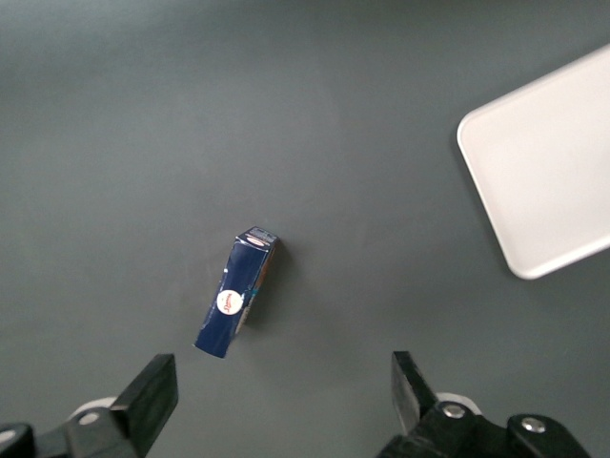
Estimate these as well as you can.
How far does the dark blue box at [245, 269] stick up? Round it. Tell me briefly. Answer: I'd say 0.13 m.
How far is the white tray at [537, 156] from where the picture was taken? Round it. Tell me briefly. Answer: About 0.54 m.
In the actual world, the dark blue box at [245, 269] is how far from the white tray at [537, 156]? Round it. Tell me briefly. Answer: approx 0.45 m
